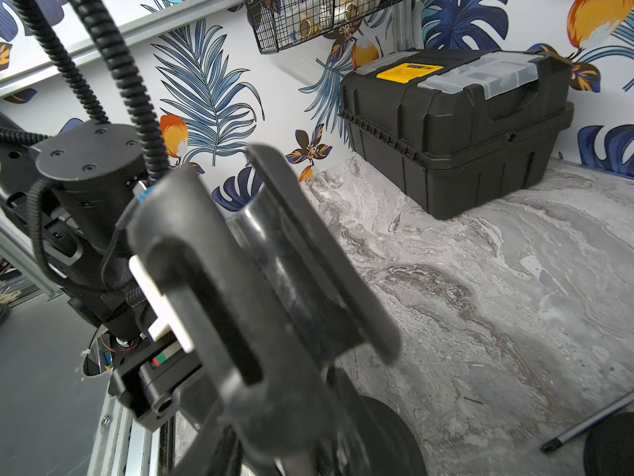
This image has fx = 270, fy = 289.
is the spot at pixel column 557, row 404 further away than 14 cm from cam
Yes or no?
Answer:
Yes.
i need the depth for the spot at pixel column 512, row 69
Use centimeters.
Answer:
In this image, the depth of the spot at pixel column 512, row 69 is roughly 37.0 cm.
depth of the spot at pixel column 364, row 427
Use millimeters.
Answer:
The spot at pixel column 364, row 427 sits 68 mm from the camera.
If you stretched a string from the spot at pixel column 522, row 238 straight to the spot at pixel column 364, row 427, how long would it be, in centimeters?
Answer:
The actual distance between the spot at pixel column 522, row 238 and the spot at pixel column 364, row 427 is close to 43.8 cm.
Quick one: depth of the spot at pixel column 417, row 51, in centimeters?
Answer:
The distance between the lens and the spot at pixel column 417, row 51 is 61.5 cm.
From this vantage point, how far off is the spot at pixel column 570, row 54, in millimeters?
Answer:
The distance between the lens and the spot at pixel column 570, row 54 is 463 mm.
